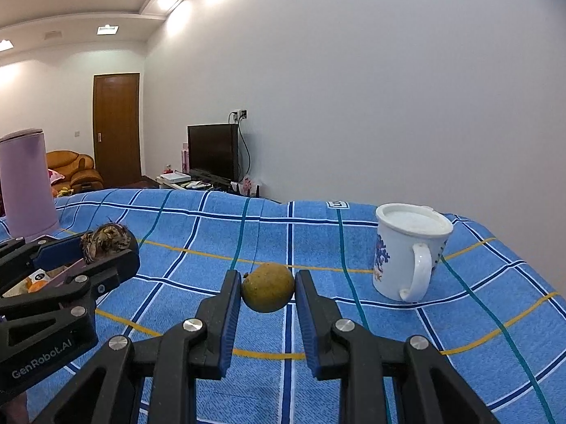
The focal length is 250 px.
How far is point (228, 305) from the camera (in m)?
0.092
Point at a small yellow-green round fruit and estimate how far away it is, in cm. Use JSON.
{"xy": [268, 288], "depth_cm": 11.2}
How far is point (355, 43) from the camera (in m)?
1.063
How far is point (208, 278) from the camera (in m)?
0.301
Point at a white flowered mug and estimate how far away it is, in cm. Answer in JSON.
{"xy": [413, 234], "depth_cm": 22.4}
